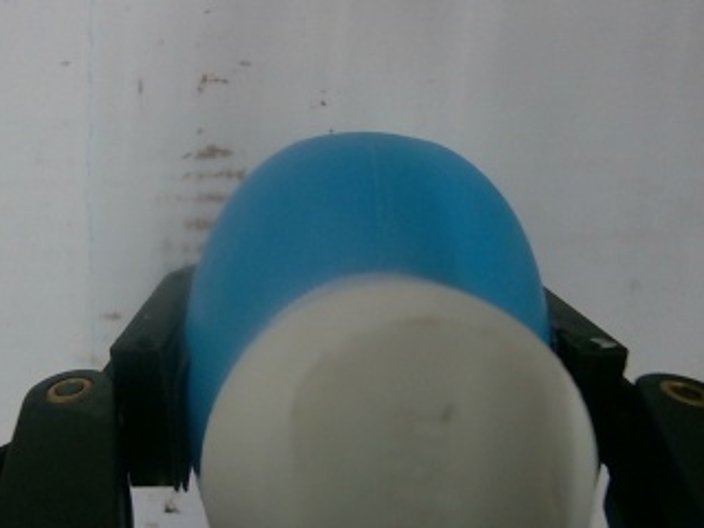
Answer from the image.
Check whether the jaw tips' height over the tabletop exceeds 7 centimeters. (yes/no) yes
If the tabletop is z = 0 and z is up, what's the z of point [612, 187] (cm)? It's 0.0 centimeters up.
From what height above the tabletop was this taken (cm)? The camera is at 22.9 centimeters.
